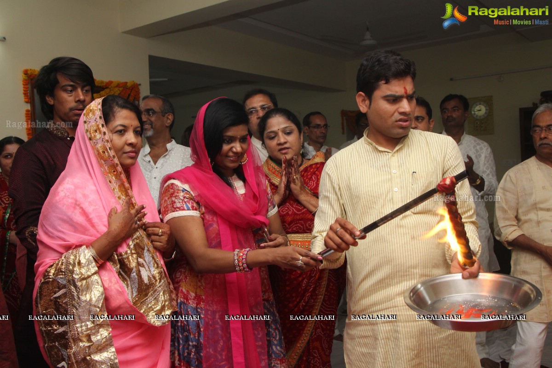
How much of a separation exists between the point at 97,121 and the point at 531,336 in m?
3.01

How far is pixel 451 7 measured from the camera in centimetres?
709

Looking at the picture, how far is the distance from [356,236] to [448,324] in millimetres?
436

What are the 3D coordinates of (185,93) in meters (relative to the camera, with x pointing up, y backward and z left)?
(2.42, -12.81, 2.41)

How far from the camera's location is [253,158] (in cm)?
259

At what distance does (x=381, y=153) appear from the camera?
2102 mm

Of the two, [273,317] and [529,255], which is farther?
[529,255]

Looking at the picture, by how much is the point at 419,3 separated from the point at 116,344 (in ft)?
21.1

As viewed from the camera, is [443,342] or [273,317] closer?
[443,342]

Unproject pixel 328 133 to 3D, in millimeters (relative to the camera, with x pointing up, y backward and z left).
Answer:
(1147, -10867, -1189)

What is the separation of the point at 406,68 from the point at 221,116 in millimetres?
876

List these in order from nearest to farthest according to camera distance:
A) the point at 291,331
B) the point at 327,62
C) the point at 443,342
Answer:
1. the point at 443,342
2. the point at 291,331
3. the point at 327,62

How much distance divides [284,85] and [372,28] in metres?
2.52

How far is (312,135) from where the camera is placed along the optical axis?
609 cm

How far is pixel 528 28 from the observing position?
769 centimetres

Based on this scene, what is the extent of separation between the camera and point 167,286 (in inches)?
83.6

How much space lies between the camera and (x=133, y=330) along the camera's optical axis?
6.65ft

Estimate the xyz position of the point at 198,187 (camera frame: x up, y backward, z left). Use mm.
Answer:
(-16, -2250, 364)

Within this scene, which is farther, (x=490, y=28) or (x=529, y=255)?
(x=490, y=28)

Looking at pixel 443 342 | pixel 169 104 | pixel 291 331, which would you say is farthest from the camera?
pixel 169 104

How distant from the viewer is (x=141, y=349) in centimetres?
204

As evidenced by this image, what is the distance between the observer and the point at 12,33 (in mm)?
4996

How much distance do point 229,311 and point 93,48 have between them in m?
4.55
